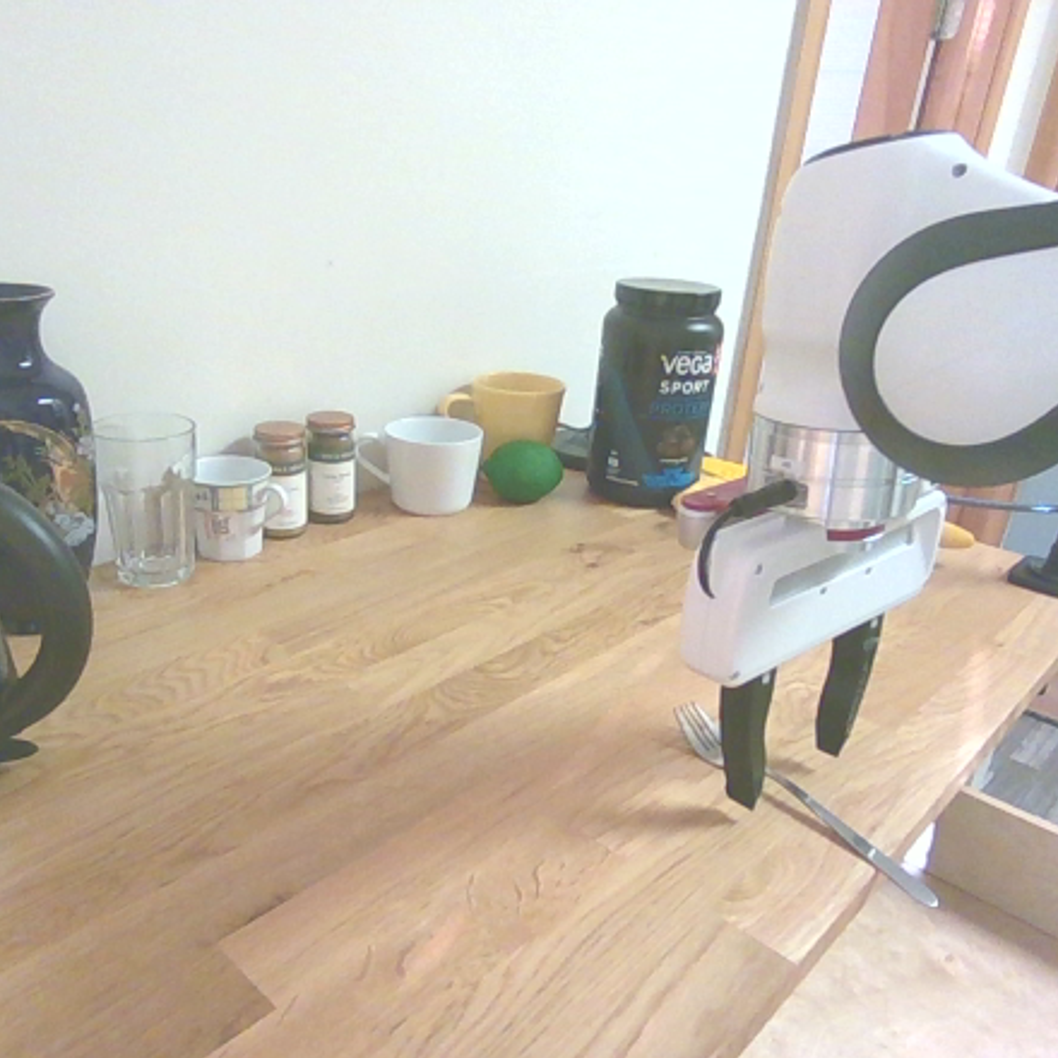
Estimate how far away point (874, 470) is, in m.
0.460
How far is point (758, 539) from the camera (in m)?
0.456
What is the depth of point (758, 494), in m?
0.467
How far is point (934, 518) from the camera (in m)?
0.548
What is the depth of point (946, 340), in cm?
33.2
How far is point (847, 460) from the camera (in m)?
0.460
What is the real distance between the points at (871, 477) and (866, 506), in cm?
1.5
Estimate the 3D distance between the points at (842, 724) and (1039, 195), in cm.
31.4
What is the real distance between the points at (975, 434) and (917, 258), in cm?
6.7
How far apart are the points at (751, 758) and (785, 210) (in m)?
0.290
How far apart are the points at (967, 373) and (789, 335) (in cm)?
13.8
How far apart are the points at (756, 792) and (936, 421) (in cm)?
26.5
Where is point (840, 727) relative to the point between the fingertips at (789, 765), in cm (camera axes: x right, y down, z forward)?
3.6, -2.2, 1.1
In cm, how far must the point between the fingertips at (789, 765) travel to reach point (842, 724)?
4.4
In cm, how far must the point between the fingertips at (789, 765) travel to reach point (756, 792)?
5.0
